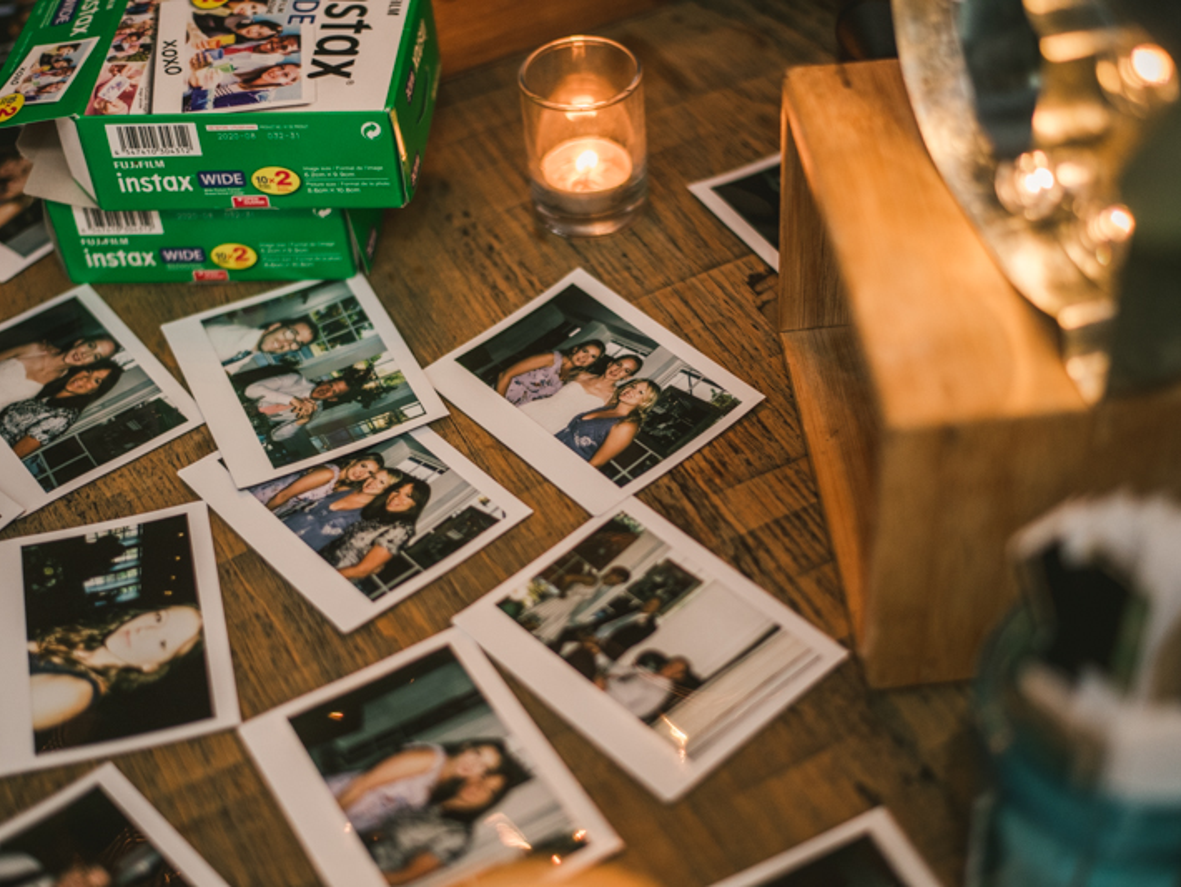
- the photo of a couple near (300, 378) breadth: 8.8 cm
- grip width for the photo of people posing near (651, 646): 10.4 cm
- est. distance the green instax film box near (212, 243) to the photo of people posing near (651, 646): 23.9 cm
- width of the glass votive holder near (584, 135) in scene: 4.6 cm
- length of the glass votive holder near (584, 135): 7.8 cm
